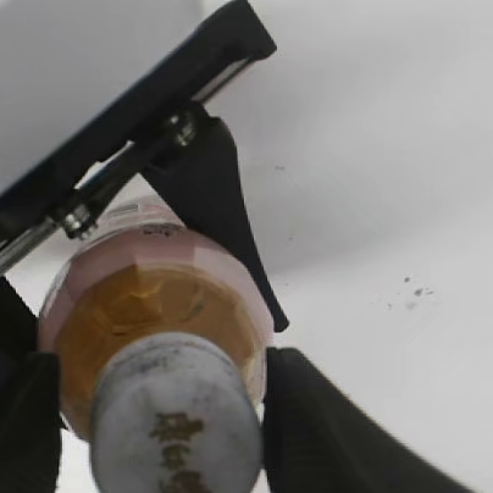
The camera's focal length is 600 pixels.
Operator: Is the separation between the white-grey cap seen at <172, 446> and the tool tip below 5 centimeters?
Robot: yep
